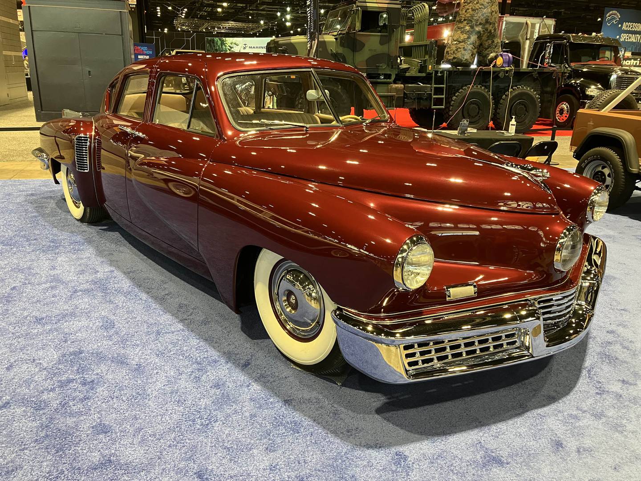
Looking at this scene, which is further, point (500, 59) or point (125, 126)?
point (500, 59)

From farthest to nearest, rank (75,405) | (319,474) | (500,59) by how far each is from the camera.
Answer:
1. (500,59)
2. (75,405)
3. (319,474)

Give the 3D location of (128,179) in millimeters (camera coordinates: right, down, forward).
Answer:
(-1251, -397, 3199)

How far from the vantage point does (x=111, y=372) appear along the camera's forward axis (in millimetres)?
2291

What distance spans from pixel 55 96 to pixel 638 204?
11.0 meters

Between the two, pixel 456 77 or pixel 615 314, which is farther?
pixel 456 77

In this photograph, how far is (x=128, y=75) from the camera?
11.9 feet

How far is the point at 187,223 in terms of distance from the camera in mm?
2658

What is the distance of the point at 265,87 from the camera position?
308cm

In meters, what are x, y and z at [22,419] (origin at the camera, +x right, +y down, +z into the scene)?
(-1.19, 0.72, 1.97)

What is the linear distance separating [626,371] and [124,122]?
3.35 metres

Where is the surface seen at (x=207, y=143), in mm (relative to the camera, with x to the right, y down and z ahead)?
(-606, -523, 2633)

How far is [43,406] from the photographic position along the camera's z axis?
2.04 m

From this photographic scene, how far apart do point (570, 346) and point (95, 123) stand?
11.8 feet

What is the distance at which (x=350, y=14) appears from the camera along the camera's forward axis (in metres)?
9.80

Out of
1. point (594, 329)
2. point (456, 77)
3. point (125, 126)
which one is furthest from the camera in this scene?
point (456, 77)

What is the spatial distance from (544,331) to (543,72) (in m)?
10.8

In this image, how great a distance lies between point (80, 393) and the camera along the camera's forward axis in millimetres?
2131

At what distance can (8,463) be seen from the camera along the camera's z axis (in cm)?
175

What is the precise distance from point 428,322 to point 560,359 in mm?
1072

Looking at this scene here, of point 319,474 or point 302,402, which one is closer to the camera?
point 319,474

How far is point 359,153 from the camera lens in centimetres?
238

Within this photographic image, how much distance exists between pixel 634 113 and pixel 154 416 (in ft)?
19.8
